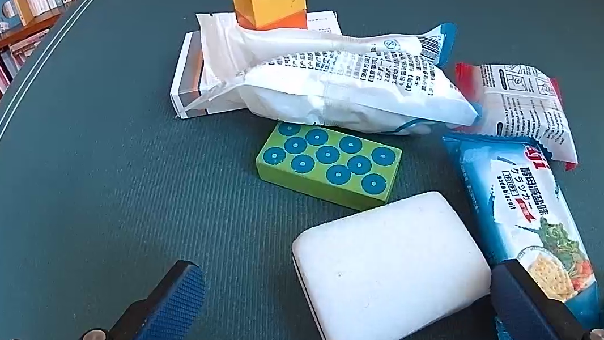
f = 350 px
Query: In image coordinates, must the white snack bag at (369, 92) move up or down to reach the white sponge at (379, 273)?
Result: down
Query: Consider the white sponge at (379, 273). Is the blue soda biscuit packet at (523, 214) to its right or its left in the image?
Result: right
Query: For the blue soda biscuit packet at (523, 214) to end up at the white snack bag at (369, 92), does it shift right or left?
Result: left
